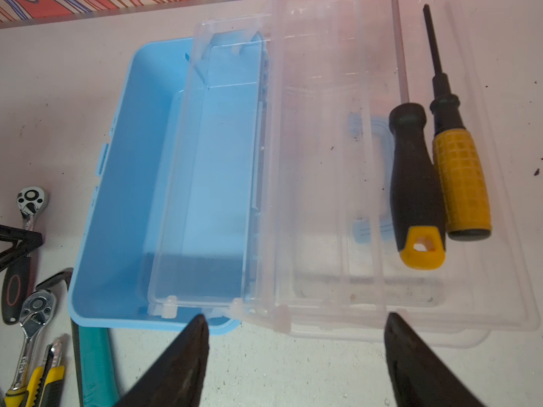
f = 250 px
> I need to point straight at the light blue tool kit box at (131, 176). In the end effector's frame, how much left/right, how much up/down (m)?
left 0.168, down 0.029
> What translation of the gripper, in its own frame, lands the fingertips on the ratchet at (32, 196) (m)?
left 0.337, down 0.077, forward 0.233
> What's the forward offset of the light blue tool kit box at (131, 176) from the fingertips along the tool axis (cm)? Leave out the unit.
18.6
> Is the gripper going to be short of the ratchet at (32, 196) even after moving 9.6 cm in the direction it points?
yes
